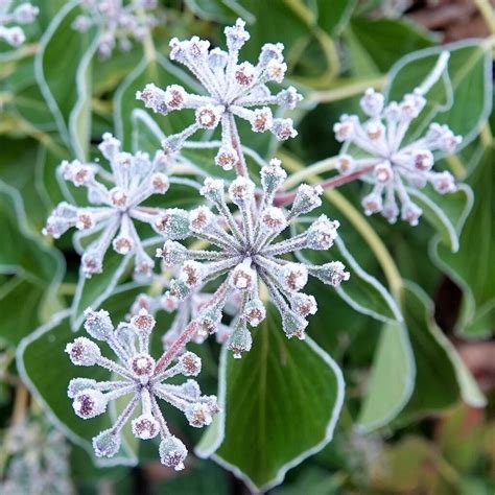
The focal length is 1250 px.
| object width the reddish stem at column 323, row 184 (millimetres) | 2 |
| farther from viewpoint the flower bud at column 172, row 452 vs the reddish stem at column 323, row 184 | reddish stem |
